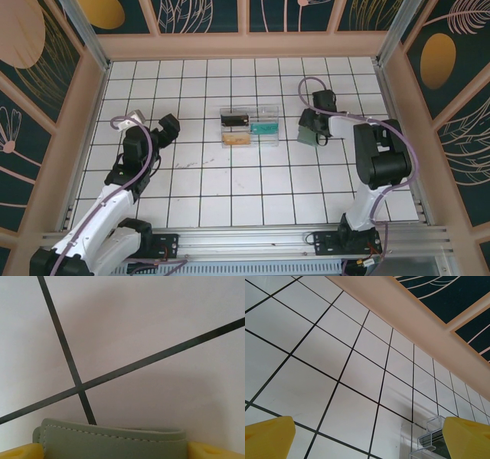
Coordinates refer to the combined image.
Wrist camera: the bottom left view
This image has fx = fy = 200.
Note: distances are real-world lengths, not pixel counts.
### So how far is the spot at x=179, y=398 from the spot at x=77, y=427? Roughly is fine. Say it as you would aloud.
two inches

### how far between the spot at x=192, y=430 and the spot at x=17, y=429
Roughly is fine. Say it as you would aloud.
four inches

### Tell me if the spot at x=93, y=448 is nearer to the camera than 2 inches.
no

